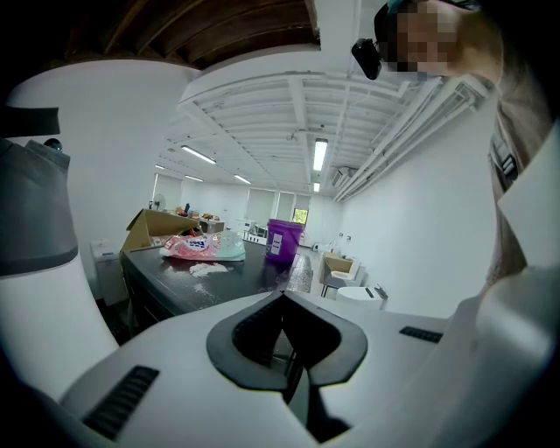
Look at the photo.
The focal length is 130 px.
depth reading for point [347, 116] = 1.4m
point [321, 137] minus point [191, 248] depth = 1.6m
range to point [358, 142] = 1.9m
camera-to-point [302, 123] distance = 1.6m
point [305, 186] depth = 4.4m
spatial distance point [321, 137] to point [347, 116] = 0.6m
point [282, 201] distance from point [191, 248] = 4.3m
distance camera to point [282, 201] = 4.5m
